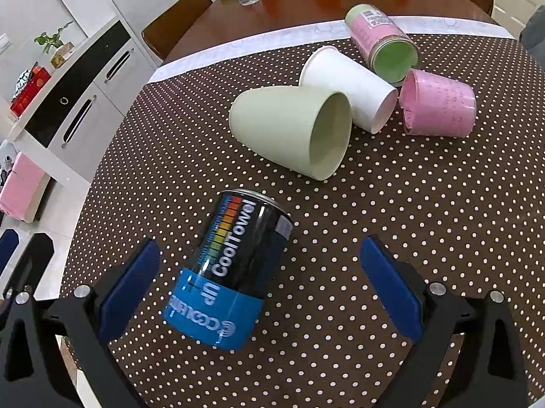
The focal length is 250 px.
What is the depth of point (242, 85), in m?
0.37
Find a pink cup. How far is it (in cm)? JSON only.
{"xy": [437, 105], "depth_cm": 17.2}
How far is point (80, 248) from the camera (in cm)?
29.5
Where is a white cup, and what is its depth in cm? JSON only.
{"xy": [328, 69], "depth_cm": 22.5}
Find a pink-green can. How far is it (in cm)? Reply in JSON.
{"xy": [386, 47], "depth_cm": 22.6}
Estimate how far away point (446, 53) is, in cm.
26.6
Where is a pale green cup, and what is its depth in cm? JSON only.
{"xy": [297, 127], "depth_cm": 18.5}
